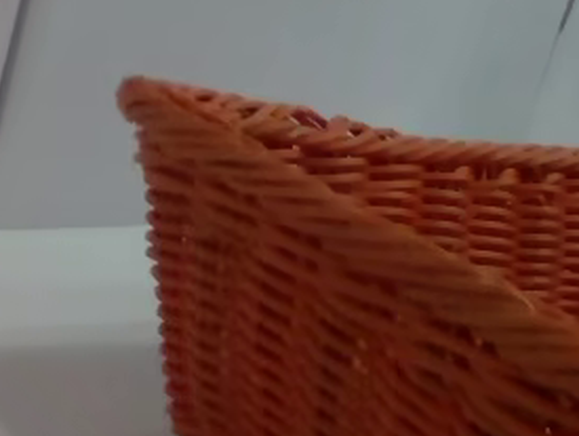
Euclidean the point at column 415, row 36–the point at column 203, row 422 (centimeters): 34
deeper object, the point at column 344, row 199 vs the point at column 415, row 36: point at column 415, row 36
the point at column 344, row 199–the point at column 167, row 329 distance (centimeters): 9
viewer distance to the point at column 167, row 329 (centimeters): 32
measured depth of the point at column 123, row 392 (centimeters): 38
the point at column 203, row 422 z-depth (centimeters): 31
